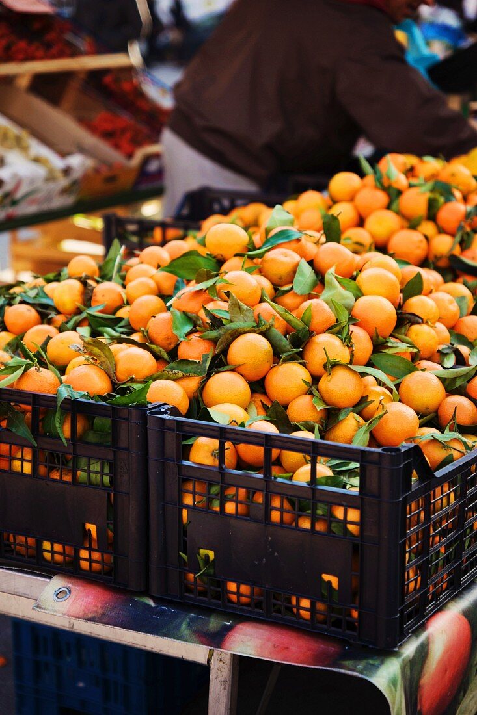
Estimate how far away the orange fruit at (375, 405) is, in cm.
207.8
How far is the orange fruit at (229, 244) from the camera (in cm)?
229.5
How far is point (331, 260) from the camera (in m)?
2.255
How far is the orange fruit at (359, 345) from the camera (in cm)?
212.8
